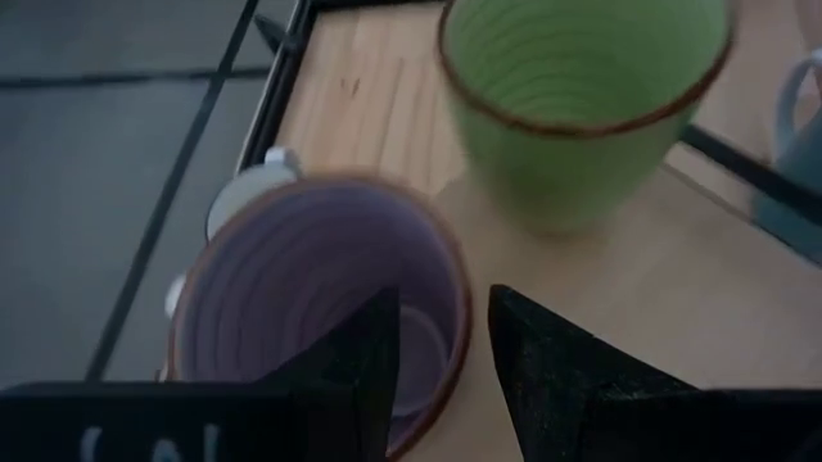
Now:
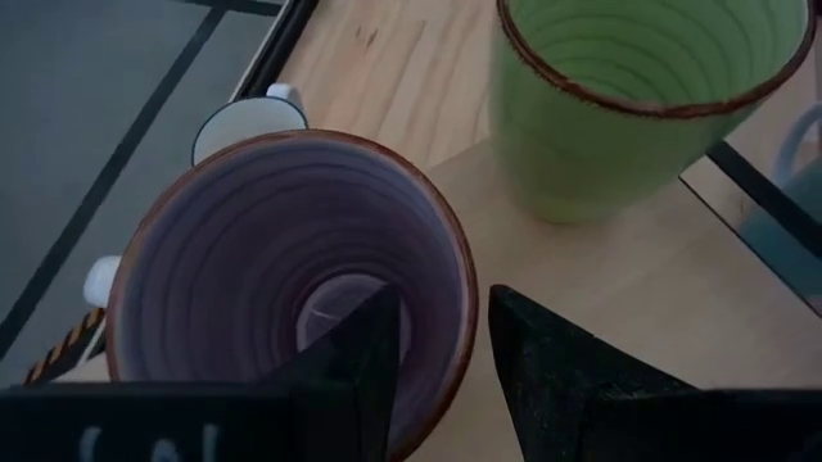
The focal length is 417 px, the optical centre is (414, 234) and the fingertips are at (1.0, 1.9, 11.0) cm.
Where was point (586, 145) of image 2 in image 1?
[550, 168]
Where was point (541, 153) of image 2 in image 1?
[514, 180]
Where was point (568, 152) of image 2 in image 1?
[537, 175]
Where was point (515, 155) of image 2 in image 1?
[493, 184]
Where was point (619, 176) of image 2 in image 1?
[592, 187]
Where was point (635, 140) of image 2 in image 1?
[594, 155]
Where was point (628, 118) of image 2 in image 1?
[578, 141]
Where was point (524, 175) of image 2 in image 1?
[507, 199]
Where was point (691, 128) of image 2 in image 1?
[644, 134]
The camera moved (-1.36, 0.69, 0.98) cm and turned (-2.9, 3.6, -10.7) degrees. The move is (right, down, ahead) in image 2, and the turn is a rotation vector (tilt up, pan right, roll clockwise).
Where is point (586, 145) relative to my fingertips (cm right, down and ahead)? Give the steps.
Match in image 1: (550, 168)
Lens distortion: small
With the camera's turn undone = (550, 168) rotated by (2.9, -3.6, 10.7) degrees = (534, 172)
Parallax in x = 534 − 586 = -52 px
Pixels from centre = 534 − 414 = 120 px
Depth = (focal length × move right − pixels from centre × move ahead) ÷ parallax = (417 × (-1.36) − 120 × 0.98) ÷ (-52) = (-567.12 − 117.6) ÷ (-52) = -684.72 ÷ (-52) = 13.2 cm
Right of the camera = (x − centre x) × depth ÷ focal length = (586 − 414) × 13.2 ÷ 417 = 5.4 cm
Down from the camera = (y − centre y) × depth ÷ focal length = (145 − 234) × 13.2 ÷ 417 = -2.8 cm
From the fingertips = (right, down, depth) − fingertips = (5.4, -2.8, 13.2) − (1.0, 1.9, 11.0) = (4.4, -4.7, 2.2) cm
Between the fingers? no
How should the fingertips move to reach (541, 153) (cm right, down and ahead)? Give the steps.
Match in image 1: (514, 180)
Lens distortion: small
With the camera's turn undone = (514, 180) rotated by (2.9, -3.6, 10.7) degrees = (498, 176)
Parallax in x = 498 − 541 = -43 px
Pixels from centre = 498 − 414 = 84 px
Depth = (focal length × move right − pixels from centre × move ahead) ÷ parallax = (417 × (-1.36) − 84 × 0.98) ÷ (-43) = (-567.12 − 82.32) ÷ (-43) = -649.44 ÷ (-43) = 15.1 cm
Right of the camera = (x − centre x) × depth ÷ focal length = (541 − 414) × 15.1 ÷ 417 = 4.6 cm
Down from the camera = (y − centre y) × depth ÷ focal length = (153 − 234) × 15.1 ÷ 417 = -2.9 cm
From the fingertips = (right, down, depth) − fingertips = (4.6, -2.9, 15.1) − (1.0, 1.9, 11.0) = (3.6, -4.8, 4.1) cm
Between the fingers? no
